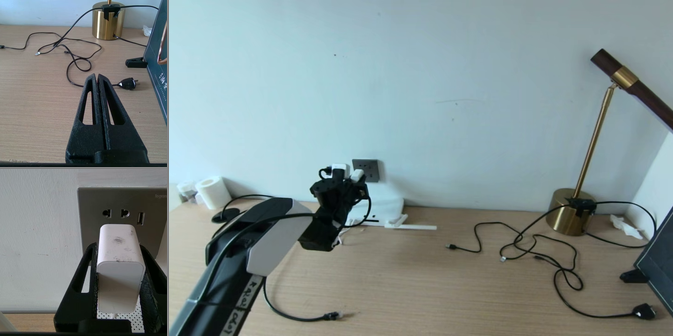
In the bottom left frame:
Query: Before I go further, how long is the adapter near column 120, row 262? Roughly is fine.
Result: 7 centimetres or so.
Query: How far from the camera would you say the wall socket near column 125, row 203 is? Roughly is fine.
Result: 14 centimetres, roughly.
Query: Let me check the distance from the adapter near column 120, row 262 to the wall socket near column 125, row 203. Roughly is fine.
Result: About 7 centimetres apart.
Query: Looking at the picture, what's the actual width of the adapter near column 120, row 262? Roughly is fine.
Result: About 3 centimetres.
